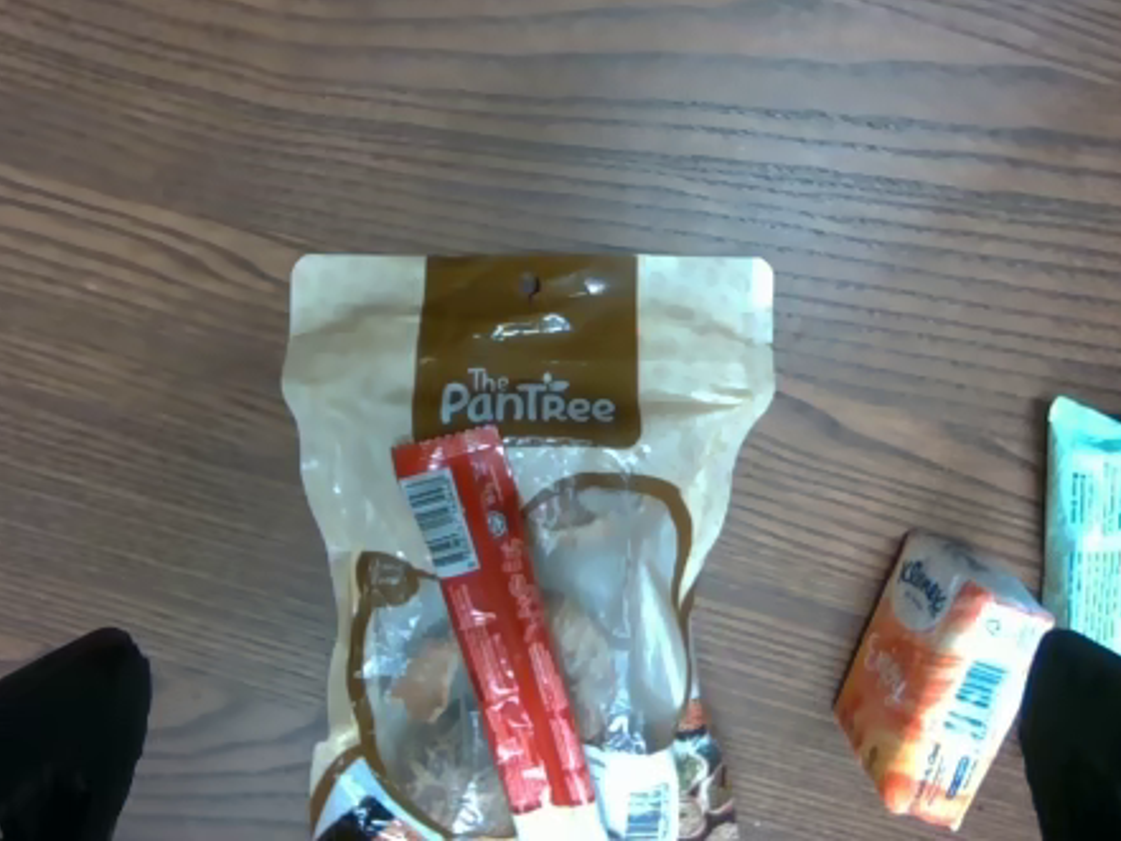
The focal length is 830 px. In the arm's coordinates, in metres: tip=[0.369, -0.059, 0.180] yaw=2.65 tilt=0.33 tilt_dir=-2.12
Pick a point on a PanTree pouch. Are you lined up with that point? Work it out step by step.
PanTree pouch: at (624, 570)
Going straight down, the gripper lands at: (559, 427)
Gap right in the image ≈ 0.021 m
Gap up in the image ≈ -0.048 m
Image right, in the arm's axes = (cos(yaw), sin(yaw)) = (cos(2.65), sin(2.65)) = (-0.882, 0.472)
Image up, in the arm's axes = (-sin(yaw), cos(yaw)) = (-0.472, -0.882)
Move = gap right × image right + gap up × image up = 0.021 × (-0.882, 0.472) + (-0.048) × (-0.472, -0.882) = (0.004, 0.052) m
Goal = tip + move = (0.369, -0.059) + (0.004, 0.052) = (0.373, -0.007) m
Distance to move = √(0.004² + 0.052²) = 0.052 m
Lined up (within 0.02 m)? 0.052 ≥ 0.02, so no
